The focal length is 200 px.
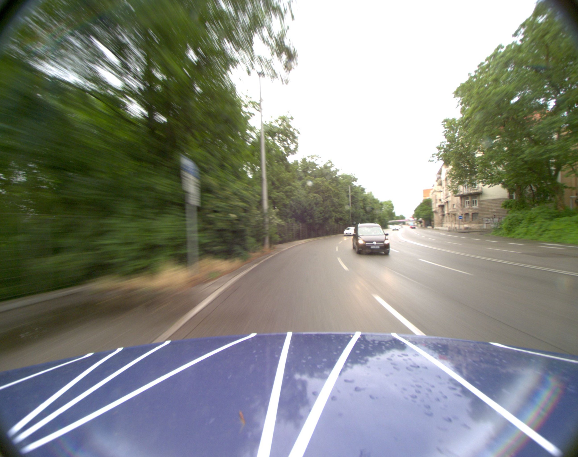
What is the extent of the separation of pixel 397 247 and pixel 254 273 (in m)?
12.9

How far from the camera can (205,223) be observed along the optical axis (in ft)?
24.1

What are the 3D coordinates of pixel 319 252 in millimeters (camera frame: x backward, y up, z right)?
(-13551, -1476, 1973)

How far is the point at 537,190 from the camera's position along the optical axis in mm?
33952

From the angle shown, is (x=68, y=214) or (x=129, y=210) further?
(x=68, y=214)

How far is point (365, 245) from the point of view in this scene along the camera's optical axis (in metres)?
12.1

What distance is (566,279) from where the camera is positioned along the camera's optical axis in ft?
20.2

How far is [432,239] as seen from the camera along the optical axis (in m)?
23.8

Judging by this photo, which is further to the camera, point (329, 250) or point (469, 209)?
point (469, 209)

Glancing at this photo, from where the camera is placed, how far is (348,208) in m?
42.8

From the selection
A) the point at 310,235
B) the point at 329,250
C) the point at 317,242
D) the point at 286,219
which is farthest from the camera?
the point at 310,235

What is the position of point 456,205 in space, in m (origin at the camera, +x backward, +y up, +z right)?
(-49.55, 6.20, 40.64)

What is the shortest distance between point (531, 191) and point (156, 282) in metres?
57.0

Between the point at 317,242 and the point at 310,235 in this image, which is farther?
the point at 310,235

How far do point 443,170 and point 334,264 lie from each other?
67.9 meters

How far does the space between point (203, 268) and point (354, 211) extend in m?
48.3

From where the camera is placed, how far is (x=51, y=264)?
5928mm

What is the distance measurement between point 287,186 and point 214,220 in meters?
23.6

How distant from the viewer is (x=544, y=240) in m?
18.1

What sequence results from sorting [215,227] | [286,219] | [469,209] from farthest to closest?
[469,209], [286,219], [215,227]

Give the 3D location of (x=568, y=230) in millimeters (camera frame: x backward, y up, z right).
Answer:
(-16749, -10, 22960)

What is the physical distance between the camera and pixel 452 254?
11.6m

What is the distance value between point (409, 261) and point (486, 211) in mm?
47056
